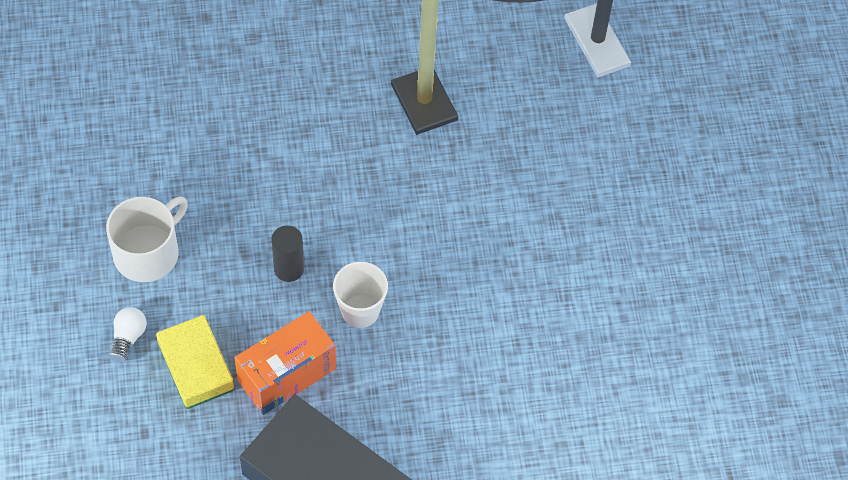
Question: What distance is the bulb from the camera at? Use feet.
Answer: About 8.2 ft.

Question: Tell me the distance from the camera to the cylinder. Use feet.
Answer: About 8.2 ft.

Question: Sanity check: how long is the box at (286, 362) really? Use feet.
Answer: About 0.4 ft.

